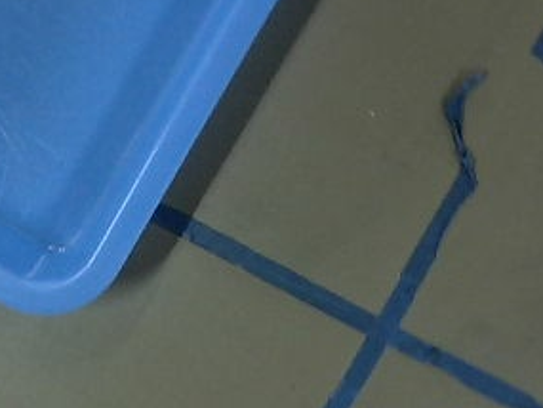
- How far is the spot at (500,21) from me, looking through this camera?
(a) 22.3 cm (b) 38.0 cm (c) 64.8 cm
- b
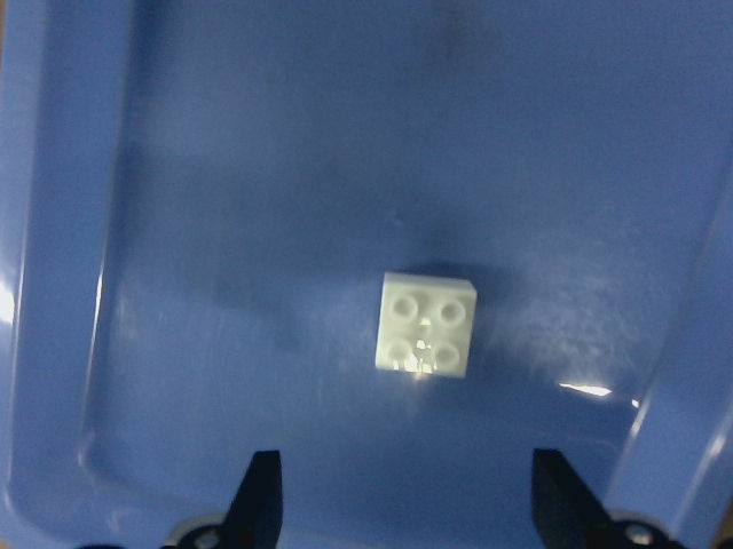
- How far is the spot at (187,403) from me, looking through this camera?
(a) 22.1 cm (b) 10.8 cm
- a
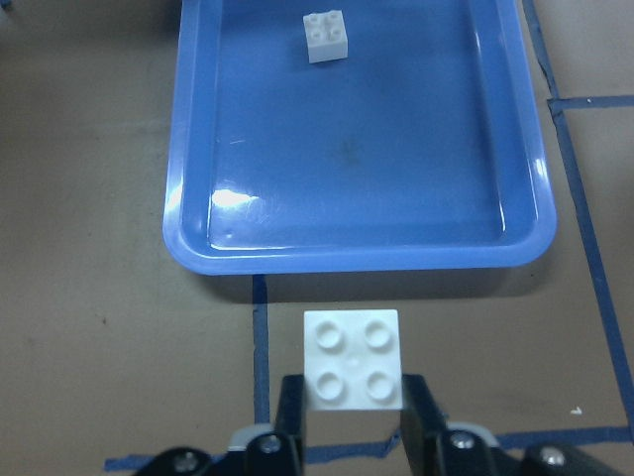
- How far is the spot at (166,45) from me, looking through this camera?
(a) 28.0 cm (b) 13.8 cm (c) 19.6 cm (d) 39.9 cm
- d
